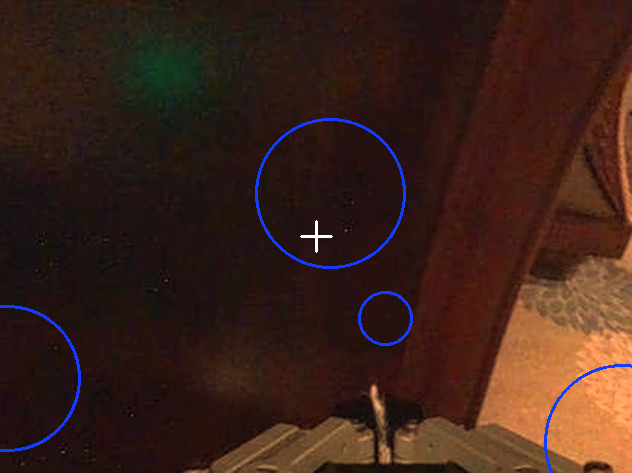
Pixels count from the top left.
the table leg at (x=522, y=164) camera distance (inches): 14
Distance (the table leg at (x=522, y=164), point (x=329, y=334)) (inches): 7
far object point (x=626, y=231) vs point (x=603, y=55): point (x=626, y=231)
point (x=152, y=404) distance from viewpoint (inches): 18
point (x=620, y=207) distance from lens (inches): 44
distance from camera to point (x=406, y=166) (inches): 14
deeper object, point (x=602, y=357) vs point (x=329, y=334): point (x=602, y=357)
